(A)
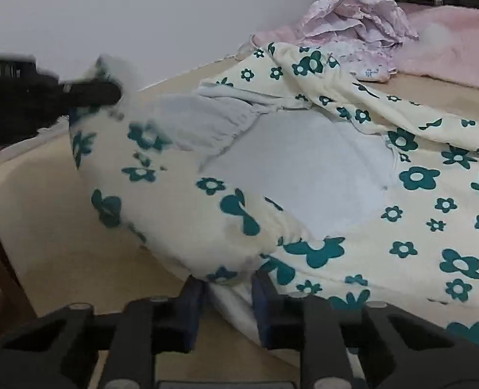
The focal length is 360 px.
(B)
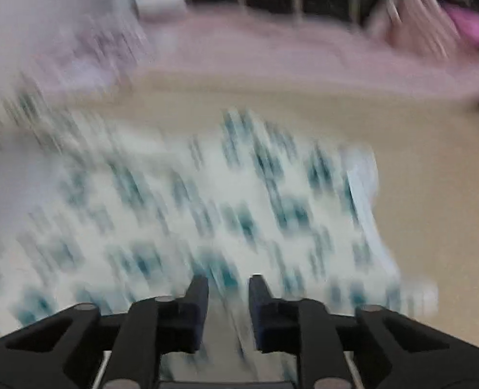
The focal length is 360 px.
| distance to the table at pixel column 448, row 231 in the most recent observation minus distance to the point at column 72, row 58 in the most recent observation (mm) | -292 |
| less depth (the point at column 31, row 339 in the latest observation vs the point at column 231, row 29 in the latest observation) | point at column 31, row 339 in the latest observation |
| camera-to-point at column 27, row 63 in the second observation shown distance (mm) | 635 |
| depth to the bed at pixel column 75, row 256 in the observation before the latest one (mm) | 215 |
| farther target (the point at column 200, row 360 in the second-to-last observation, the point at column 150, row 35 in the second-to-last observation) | point at column 150, row 35 in the second-to-last observation |
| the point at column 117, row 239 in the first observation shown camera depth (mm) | 224 |
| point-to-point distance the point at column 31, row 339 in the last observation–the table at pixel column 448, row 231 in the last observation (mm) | 277 |
